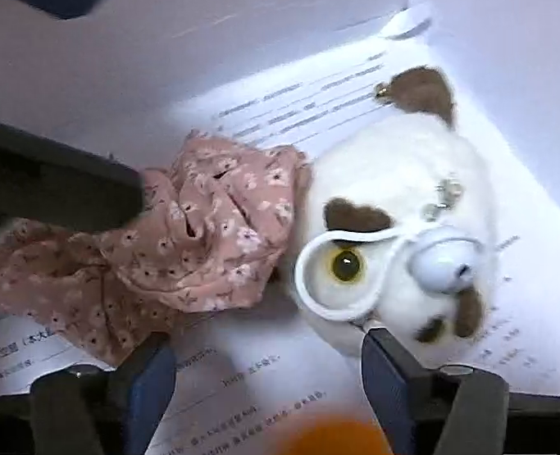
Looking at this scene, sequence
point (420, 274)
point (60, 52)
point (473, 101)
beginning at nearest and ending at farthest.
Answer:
1. point (420, 274)
2. point (60, 52)
3. point (473, 101)

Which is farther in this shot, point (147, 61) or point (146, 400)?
point (147, 61)

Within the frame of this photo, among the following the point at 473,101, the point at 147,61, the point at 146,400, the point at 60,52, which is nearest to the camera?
the point at 146,400

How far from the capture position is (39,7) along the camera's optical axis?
150mm

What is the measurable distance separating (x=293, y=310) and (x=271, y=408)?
4.0cm

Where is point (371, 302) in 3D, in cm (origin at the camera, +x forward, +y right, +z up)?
(17.9, 2.7, -2.2)

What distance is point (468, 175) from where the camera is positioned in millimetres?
191

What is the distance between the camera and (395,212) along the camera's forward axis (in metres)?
0.182

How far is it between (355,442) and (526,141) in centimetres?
16.0

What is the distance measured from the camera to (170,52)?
244 mm

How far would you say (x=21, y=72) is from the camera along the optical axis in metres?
0.206

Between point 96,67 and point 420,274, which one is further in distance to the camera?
point 96,67

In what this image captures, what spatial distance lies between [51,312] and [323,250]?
0.088 m

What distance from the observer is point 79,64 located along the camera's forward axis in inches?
8.63

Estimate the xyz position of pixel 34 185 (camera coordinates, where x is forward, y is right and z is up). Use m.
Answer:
(0.103, -0.044, 0.007)

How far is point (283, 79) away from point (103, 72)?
0.095m

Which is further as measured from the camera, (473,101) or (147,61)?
(473,101)

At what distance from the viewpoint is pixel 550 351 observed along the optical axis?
0.235 metres

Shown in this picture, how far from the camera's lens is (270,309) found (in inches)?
9.21

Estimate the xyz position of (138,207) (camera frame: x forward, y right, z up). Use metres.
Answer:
(0.123, -0.029, 0.004)

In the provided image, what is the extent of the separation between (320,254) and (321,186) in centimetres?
2.3

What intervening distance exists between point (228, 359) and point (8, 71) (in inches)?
5.25

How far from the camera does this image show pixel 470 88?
293mm
